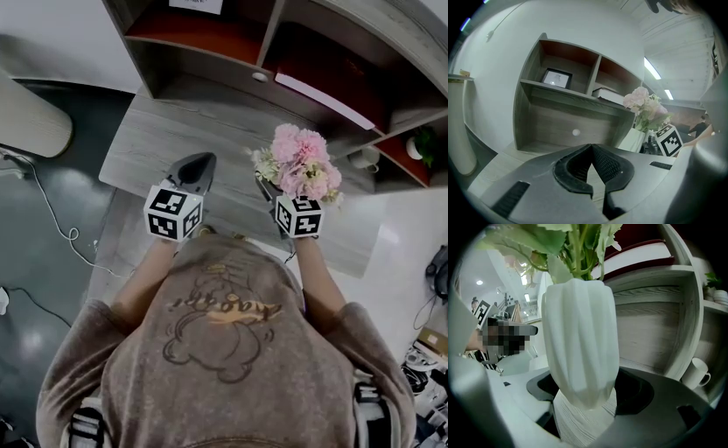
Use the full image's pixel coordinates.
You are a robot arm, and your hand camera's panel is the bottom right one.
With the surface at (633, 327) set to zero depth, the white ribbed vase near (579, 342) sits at -191 millimeters.
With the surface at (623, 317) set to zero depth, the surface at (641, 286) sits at -124 millimeters.
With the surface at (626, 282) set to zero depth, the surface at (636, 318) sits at 84 millimeters.
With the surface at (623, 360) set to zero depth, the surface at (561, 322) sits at -263 millimeters.
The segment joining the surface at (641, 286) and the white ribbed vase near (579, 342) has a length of 263 millimeters.
